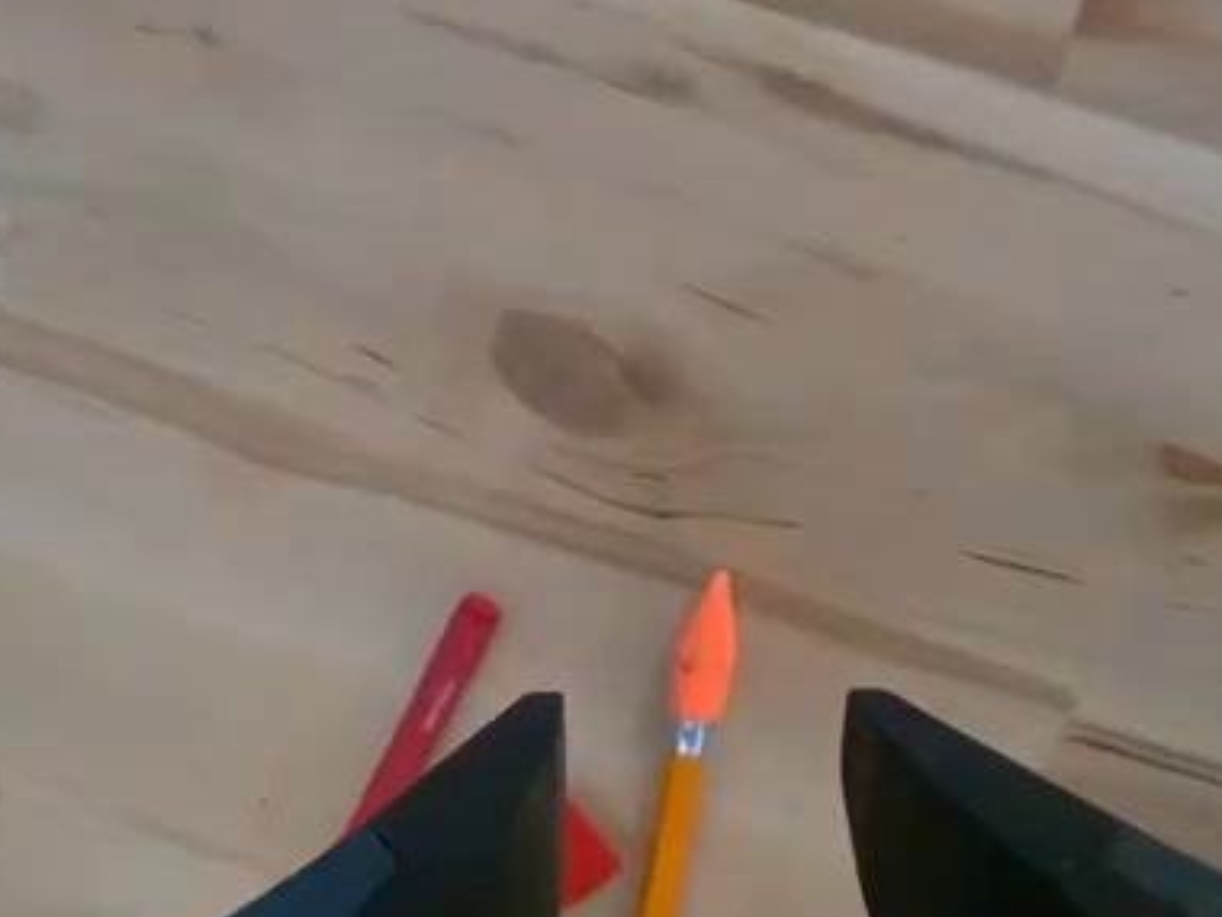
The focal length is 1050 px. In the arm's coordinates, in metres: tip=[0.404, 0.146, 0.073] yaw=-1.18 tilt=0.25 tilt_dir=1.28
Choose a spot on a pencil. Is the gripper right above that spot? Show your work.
Pencil: at (664, 860)
Spot straight below the gripper: (763, 579)
Offset right in the image ≈ -0.016 m
Offset up in the image ≈ -0.052 m
Image right, in the arm's axes = (cos(yaw), sin(yaw)) = (cos(-1.18), sin(-1.18)) = (0.381, -0.925)
Image up, in the arm's axes = (-sin(yaw), cos(yaw)) = (0.925, 0.381)
Move = offset right * image right + offset up * image up = -0.016 * (0.381, -0.925) + (-0.052) * (0.925, 0.381) = (-0.054, -0.005) m
Goal = tip + move = (0.404, 0.146) + (-0.054, -0.005) = (0.350, 0.141) m
Length of the move = sqrt((-0.054)^2 + (-0.005)^2) = 0.054 m
Lined up (within 0.02 m)? 0.054 >= 0.02, so no
